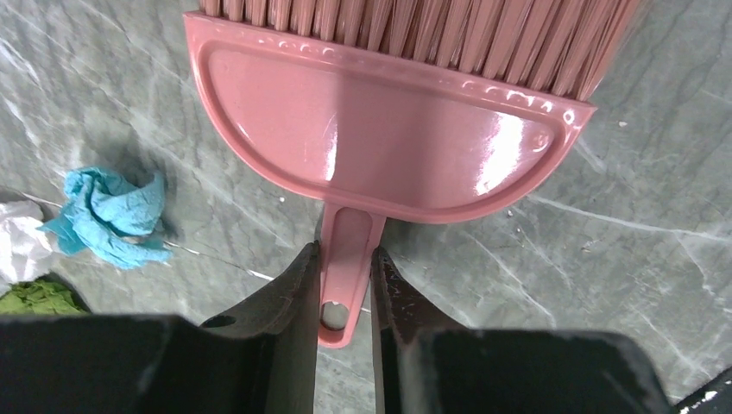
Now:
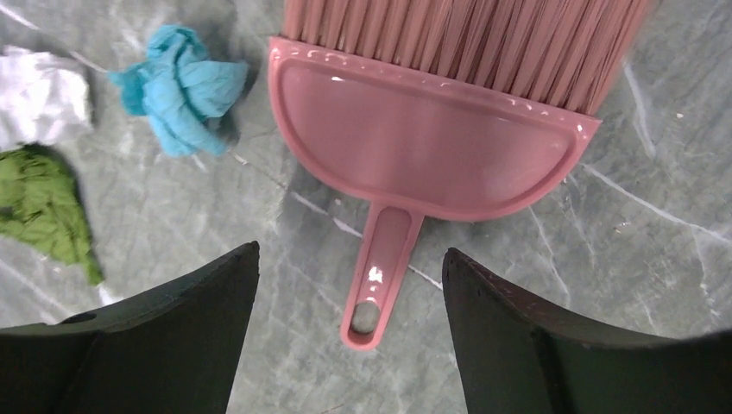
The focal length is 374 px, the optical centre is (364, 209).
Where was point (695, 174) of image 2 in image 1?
[661, 180]
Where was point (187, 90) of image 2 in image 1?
[110, 222]
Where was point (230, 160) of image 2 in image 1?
[185, 254]
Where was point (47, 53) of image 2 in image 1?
[2, 204]
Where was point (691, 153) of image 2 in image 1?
[650, 160]
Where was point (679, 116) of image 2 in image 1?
[622, 124]
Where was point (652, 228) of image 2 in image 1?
[626, 242]
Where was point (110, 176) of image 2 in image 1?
[97, 282]
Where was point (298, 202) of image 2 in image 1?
[257, 277]
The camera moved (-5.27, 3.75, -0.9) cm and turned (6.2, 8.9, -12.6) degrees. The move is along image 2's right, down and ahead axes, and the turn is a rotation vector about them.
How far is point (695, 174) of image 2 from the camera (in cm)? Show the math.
Match in image 1: (661, 180)
Lens distortion: small
With the camera's turn undone = (661, 180) rotated by (-6.2, -8.9, 12.6) degrees = (573, 274)
Parallax in x = 573 - 695 = -122 px
Pixels from centre = 573 - 364 = 209 px
Depth = (focal length * move right - pixels from centre * move ahead) / parallax = (374 * (-5.27) - 209 * (-0.9)) / (-122) = (-1970.98 - (-188.1)) / (-122) = -1782.88 / (-122) = 14.6 cm
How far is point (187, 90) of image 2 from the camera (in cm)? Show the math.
Match in image 1: (110, 222)
Lens distortion: small
With the camera's turn undone = (110, 222) rotated by (-6.2, -8.9, 12.6) degrees = (13, 197)
Parallax in x = 13 - 187 = -174 px
Pixels from centre = 13 - 364 = -351 px
Depth = (focal length * move right - pixels from centre * move ahead) / parallax = (374 * (-5.27) - (-351) * (-0.9)) / (-174) = (-1970.98 - 315.9) / (-174) = -2286.88 / (-174) = 13.1 cm
